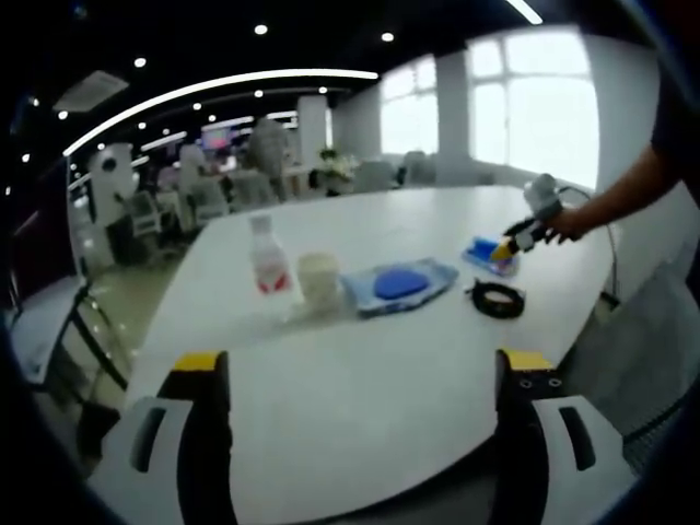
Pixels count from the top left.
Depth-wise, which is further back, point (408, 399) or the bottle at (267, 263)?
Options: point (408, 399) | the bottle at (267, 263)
the bottle at (267, 263)

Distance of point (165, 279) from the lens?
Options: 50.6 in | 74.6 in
74.6 in

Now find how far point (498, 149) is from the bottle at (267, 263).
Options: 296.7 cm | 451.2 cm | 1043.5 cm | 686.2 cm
296.7 cm

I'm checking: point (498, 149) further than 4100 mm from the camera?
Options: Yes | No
No

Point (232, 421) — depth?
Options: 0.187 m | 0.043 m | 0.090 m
0.187 m

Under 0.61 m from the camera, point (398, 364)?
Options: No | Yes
Yes

